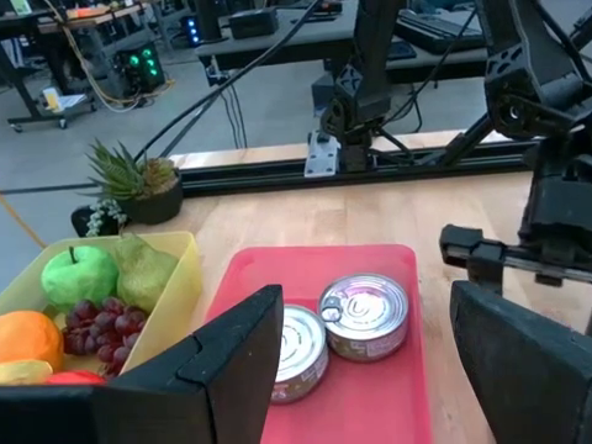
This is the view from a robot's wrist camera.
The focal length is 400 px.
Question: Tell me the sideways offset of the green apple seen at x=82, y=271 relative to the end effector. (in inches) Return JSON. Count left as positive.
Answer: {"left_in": 10.7}

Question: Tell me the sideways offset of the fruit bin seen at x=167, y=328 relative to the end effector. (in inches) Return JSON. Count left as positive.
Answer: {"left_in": 6.5}

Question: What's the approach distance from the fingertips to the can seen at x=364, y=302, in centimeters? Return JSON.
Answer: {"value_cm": 23.8}

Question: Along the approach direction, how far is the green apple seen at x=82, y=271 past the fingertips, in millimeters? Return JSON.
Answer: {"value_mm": 282}

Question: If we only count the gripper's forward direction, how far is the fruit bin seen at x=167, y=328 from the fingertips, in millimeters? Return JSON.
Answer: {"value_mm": 228}

